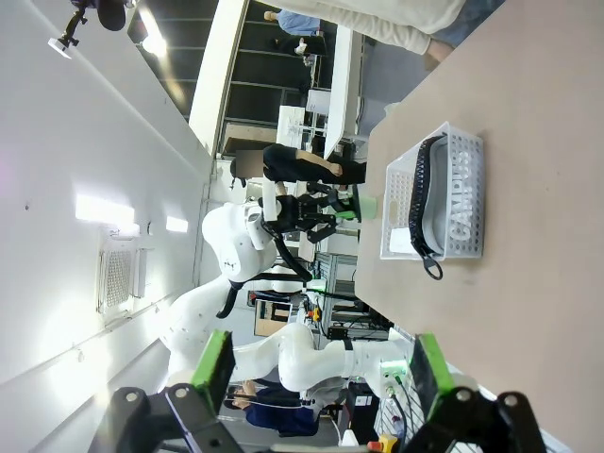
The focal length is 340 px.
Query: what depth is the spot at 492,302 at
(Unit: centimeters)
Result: 51.4 cm
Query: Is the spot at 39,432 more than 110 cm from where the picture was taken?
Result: yep
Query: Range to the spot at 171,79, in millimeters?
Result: 5298 mm
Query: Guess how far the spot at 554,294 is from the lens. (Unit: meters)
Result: 0.344 m
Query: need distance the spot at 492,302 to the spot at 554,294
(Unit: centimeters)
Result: 17.4 cm
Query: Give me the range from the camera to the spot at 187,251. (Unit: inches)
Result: 240.6 in
